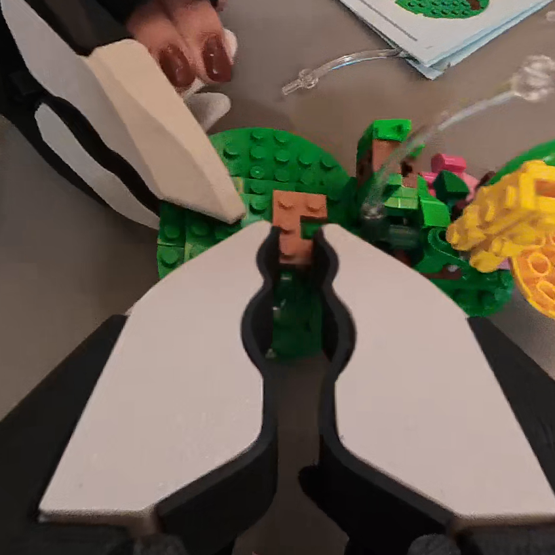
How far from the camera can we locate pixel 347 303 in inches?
3.87

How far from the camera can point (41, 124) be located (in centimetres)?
19.2

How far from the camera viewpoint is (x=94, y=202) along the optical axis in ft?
0.74

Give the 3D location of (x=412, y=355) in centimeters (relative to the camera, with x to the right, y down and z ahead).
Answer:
(2.2, 1.3, 8.6)

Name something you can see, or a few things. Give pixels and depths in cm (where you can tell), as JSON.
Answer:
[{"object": "brown L-shaped brick", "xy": [295, 213], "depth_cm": 14.6}, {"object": "clear curved rod", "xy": [489, 97]}, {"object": "yellow flower", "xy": [529, 213], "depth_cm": 10.8}, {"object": "round green studded baseplate", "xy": [270, 158], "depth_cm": 17.1}]

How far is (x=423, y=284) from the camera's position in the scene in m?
0.10

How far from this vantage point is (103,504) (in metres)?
0.07

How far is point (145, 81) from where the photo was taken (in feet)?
0.46

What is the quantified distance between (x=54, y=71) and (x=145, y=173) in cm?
4.1

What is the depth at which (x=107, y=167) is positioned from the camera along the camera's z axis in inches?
6.69

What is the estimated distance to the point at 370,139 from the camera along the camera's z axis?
14.5 centimetres

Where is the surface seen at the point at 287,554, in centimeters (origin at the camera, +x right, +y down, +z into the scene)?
(0.3, 7.9, 15.4)
